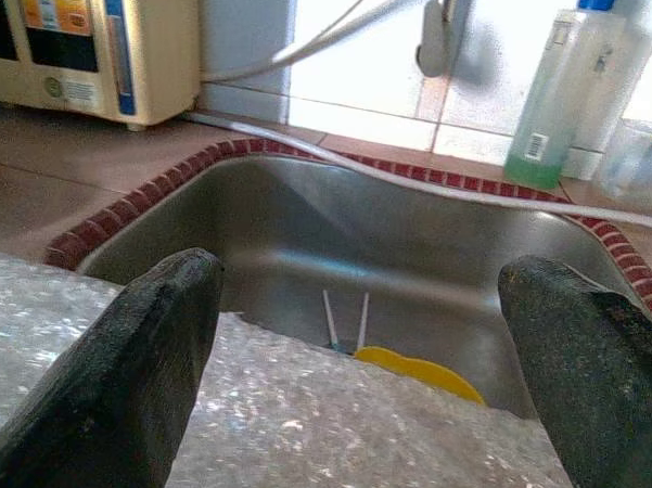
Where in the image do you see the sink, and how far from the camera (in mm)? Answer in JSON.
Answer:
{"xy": [298, 220], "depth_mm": 517}

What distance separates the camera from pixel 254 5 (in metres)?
0.51

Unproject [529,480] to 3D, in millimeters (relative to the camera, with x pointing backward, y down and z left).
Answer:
(-152, 83, -71)

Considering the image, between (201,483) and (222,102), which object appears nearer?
(201,483)

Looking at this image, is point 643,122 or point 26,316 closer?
point 26,316

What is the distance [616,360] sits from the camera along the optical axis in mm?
64

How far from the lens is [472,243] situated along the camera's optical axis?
0.48 m

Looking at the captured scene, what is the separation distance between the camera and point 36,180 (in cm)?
35.2

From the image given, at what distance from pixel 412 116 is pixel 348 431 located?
44.5cm

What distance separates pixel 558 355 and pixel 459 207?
0.41 metres

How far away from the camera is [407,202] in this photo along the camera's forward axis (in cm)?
47.8

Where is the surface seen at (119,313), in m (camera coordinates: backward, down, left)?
(-0.067, 0.011, 0.032)

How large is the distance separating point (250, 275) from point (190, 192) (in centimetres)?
13.6

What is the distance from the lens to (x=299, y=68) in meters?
0.53

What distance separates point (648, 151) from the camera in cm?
42.9

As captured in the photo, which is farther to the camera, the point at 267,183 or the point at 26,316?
the point at 267,183

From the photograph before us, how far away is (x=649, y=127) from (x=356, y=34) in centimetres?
32.9

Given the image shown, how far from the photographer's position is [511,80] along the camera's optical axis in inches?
19.28
